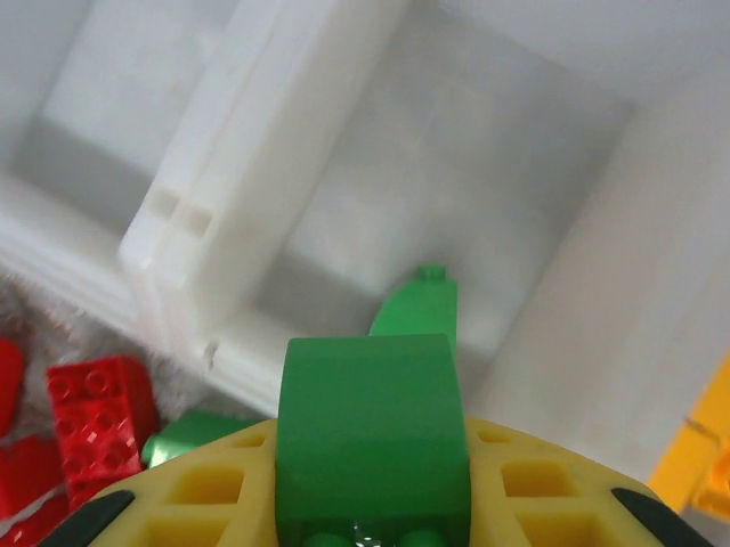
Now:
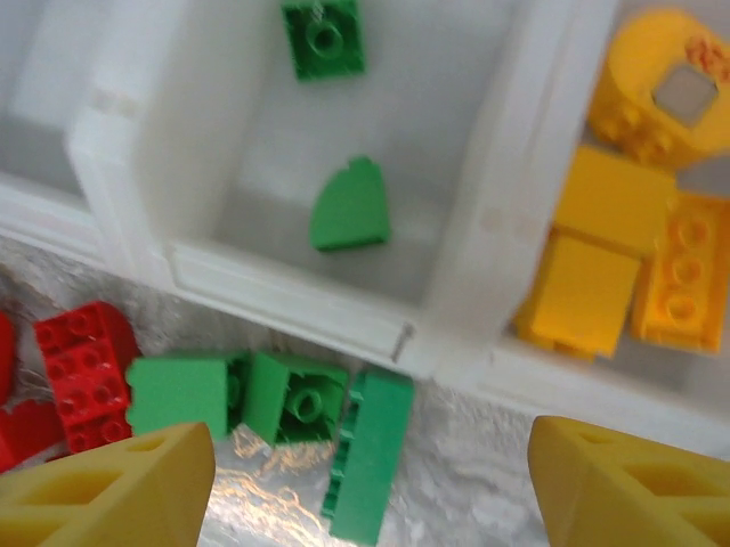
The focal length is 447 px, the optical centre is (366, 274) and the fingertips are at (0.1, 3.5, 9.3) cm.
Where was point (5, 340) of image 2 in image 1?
[11, 365]
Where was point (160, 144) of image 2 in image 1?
[224, 251]
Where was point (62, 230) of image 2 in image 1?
[92, 291]
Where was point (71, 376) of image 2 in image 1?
[81, 433]
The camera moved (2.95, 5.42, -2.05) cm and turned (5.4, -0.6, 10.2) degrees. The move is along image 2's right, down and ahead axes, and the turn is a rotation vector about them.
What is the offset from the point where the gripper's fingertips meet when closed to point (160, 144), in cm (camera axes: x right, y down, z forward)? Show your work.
Match in image 1: (224, 251)
Lens distortion: small
Corrected for the turn = (224, 251) rotated by (-5.4, 0.6, -10.2) degrees = (231, 318)
Disparity in y = 318 − 144 = 174 px
Pixels from centre = 318 − 274 = 44 px
Depth = (focal length × move down − pixels from centre × move ahead) ÷ disparity = (447 × 5.42 − 44 × (-2.05)) ÷ 174 = (2422.74 − (-90.2)) ÷ 174 = 2512.94 ÷ 174 = 14.4 cm
Right of the camera = (x − centre x) × depth ÷ focal length = (160 − 366) × 14.4 ÷ 447 = -6.6 cm
Down from the camera = (y − centre y) × depth ÷ focal length = (144 − 274) × 14.4 ÷ 447 = -4.2 cm
Offset = (right, down, depth) − fingertips = (-6.6, -4.2, 14.4) − (0.1, 3.5, 9.3) = (-6.7, -7.7, 5.1) cm
Is that point where the fingertips would close? no
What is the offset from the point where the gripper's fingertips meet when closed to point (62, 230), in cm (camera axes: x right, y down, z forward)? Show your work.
Match in image 1: (92, 291)
Lens distortion: small
Corrected for the turn = (92, 291) rotated by (-5.4, 0.6, -10.2) degrees = (106, 381)
Disparity in y = 381 − 230 = 151 px
Pixels from centre = 381 − 274 = 107 px
Depth = (focal length × move down − pixels from centre × move ahead) ÷ disparity = (447 × 5.42 − 107 × (-2.05)) ÷ 151 = (2422.74 − (-219.35)) ÷ 151 = 2642.09 ÷ 151 = 17.5 cm
Right of the camera ≈ -12.1 cm
Down from the camera ≈ -1.7 cm
Offset = (right, down, depth) − fingertips = (-12.1, -1.7, 17.5) − (0.1, 3.5, 9.3) = (-12.2, -5.2, 8.2) cm
Is that point where the fingertips would close? no
